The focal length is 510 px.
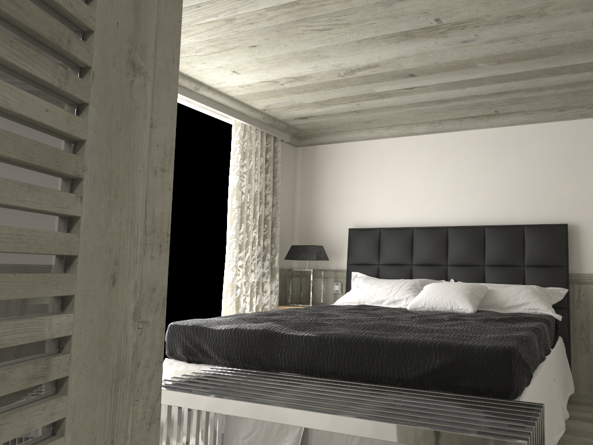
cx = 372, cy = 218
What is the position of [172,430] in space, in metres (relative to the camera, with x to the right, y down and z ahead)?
(-1.03, 1.09, 2.62)

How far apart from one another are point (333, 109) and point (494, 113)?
169cm

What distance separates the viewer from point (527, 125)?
532 cm

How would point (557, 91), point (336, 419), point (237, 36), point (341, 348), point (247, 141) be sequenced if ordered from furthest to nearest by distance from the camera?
point (247, 141) → point (557, 91) → point (237, 36) → point (341, 348) → point (336, 419)

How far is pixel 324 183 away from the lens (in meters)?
6.27

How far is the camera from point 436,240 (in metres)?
5.47

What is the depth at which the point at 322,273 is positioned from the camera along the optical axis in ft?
19.4

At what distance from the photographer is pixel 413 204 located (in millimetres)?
5755

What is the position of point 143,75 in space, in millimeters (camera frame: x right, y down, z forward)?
(-477, -299, 1054)

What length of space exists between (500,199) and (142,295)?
468cm

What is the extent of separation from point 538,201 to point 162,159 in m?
4.61

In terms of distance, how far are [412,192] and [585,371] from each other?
2542 millimetres

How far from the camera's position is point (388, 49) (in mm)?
3803

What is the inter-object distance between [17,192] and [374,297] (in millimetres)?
4477

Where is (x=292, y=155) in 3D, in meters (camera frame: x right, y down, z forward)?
(-1.01, -0.80, 6.40)

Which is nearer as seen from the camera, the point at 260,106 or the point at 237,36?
the point at 237,36

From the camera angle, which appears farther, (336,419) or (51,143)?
(336,419)

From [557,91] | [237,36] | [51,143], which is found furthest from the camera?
[557,91]

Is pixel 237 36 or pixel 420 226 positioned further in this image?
pixel 420 226

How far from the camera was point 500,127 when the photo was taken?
214 inches

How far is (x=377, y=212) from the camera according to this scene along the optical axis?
5929mm

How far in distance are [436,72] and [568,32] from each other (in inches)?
43.3

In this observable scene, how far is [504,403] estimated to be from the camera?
2247 mm
